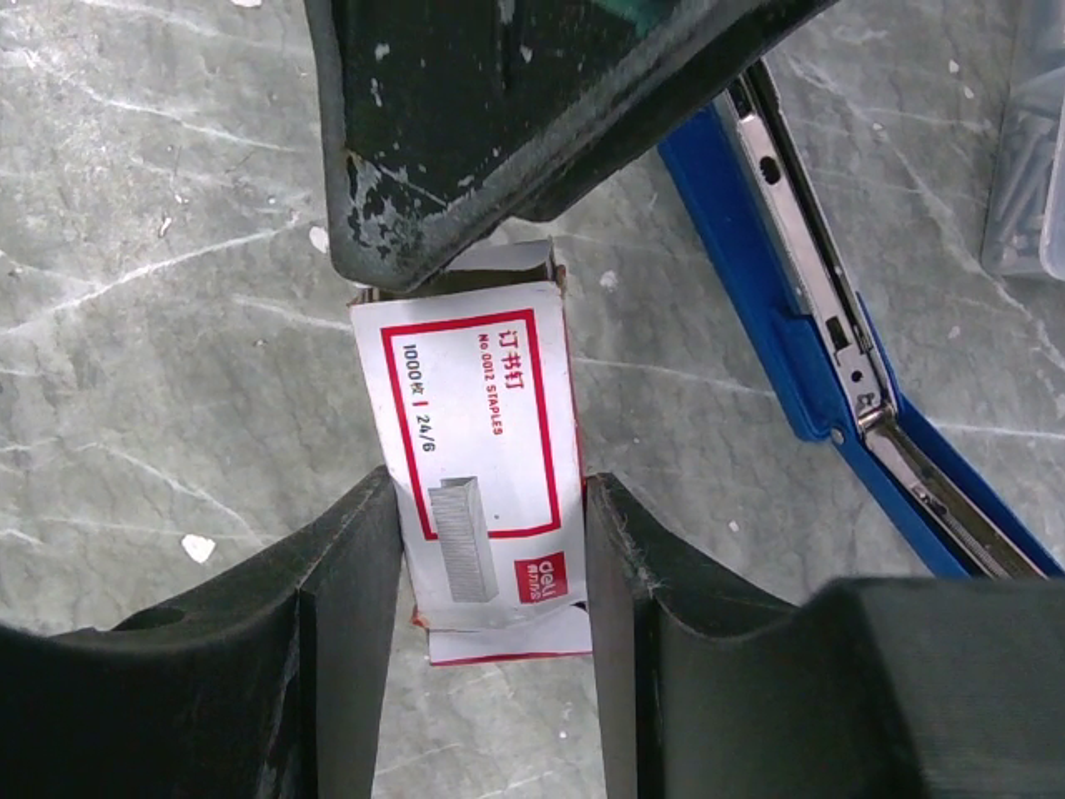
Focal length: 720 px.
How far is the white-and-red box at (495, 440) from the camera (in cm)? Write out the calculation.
True size ≈ 3.5 cm
Endpoints: (388, 465), (574, 422)
Apparent size = √((574 - 388)² + (465 - 422)²) = 191 px
Depth = focal length · true size / apparent size = 720 · 3.5 / 191 = 13.2 cm
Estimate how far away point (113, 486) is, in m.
0.23
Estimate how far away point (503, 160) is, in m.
0.09
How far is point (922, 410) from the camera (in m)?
0.26
